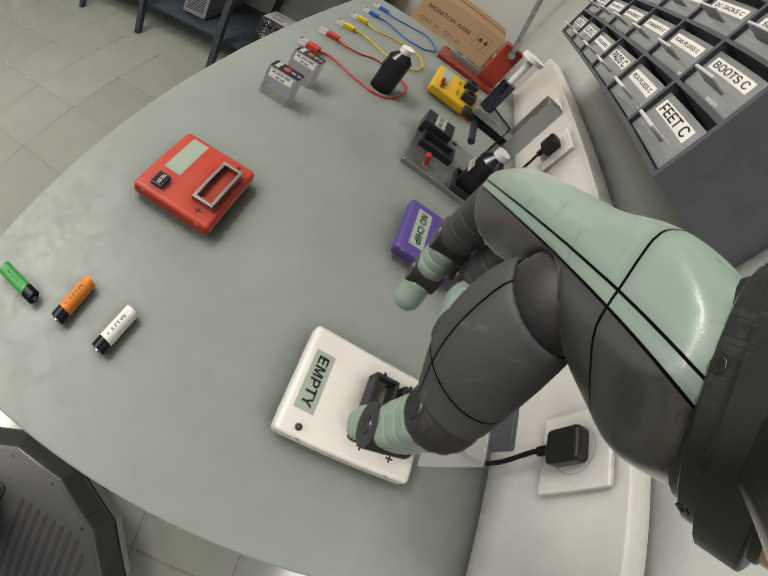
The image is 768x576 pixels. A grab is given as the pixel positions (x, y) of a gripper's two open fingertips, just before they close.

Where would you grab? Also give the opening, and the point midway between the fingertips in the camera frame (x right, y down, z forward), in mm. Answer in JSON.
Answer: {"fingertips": [[62, 291], [87, 314]], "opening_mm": 35, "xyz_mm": [-271, 13, 254]}

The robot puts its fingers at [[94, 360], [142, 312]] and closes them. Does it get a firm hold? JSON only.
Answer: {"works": true}

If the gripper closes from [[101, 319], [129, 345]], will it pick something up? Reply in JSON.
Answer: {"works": true}

